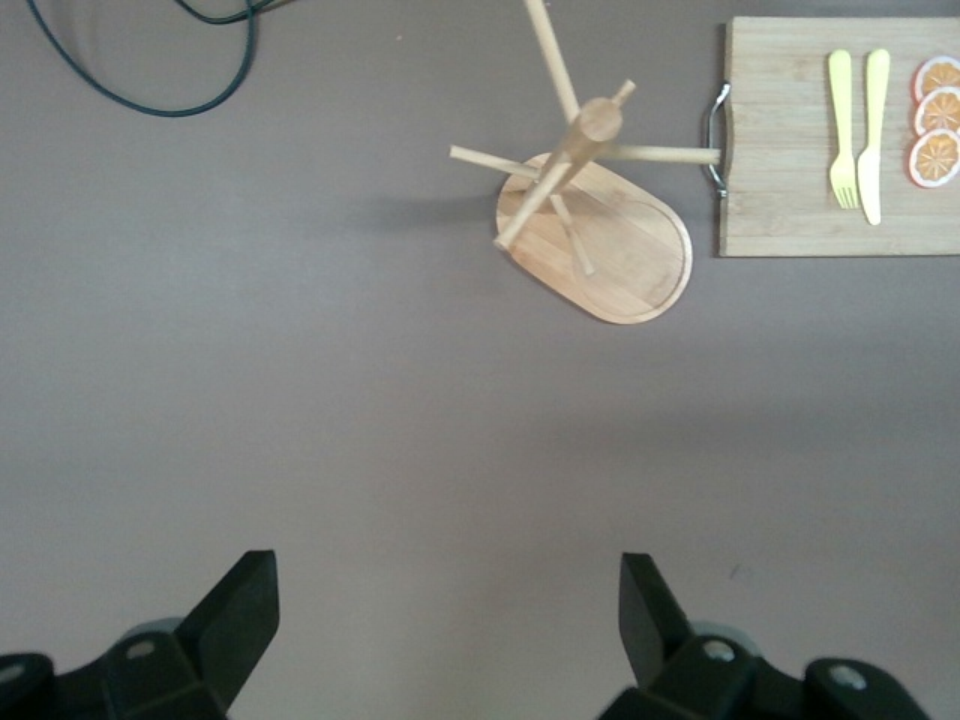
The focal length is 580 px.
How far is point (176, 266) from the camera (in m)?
0.602
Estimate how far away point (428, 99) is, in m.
0.595
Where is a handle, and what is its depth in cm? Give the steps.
Pixel: (878, 60)
Edges: (879, 50), (879, 141)
Apparent span = 141 - 50 = 91 px
Physical span ~ 8.9 cm
Depth = focal length * physical span / apparent span = 580 * 8.9 / 91 = 56.7 cm
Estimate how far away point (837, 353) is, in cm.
64.5
